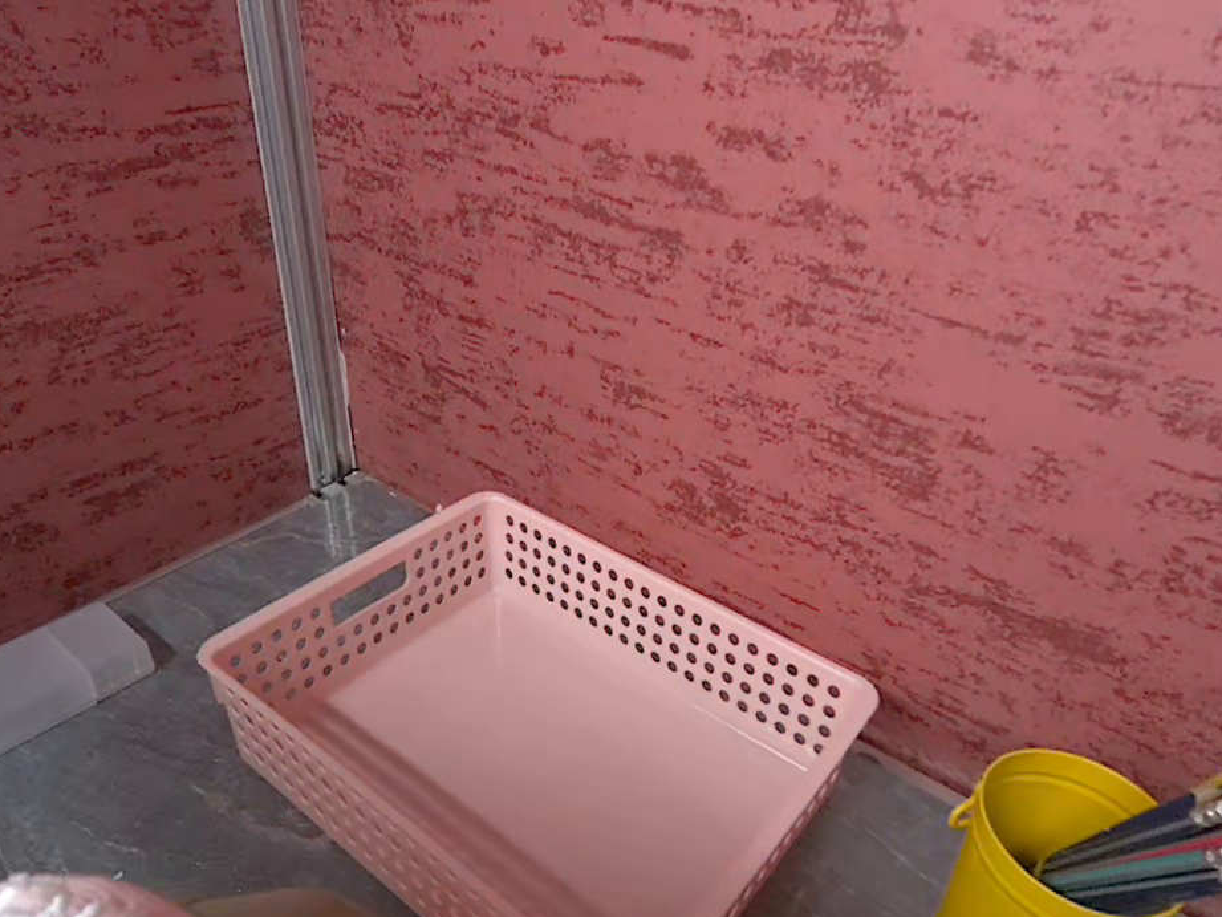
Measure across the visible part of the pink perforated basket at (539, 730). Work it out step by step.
Actual size ≈ 26.2 cm
Opposite edges: (391, 886), (636, 562)
Apparent size = √((636 − 391)² + (886 − 562)²) = 406 px
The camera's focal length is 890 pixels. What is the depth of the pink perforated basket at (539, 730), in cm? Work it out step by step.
Depth = focal length × actual size / apparent size = 890 × 26.2 / 406 = 57.4 cm
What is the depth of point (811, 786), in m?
0.48
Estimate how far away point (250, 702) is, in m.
0.52
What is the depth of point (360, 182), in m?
0.74
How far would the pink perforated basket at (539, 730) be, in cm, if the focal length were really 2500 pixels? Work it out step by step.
Depth = focal length × actual size / apparent size = 2500 × 26.2 / 406 = 161.3 cm
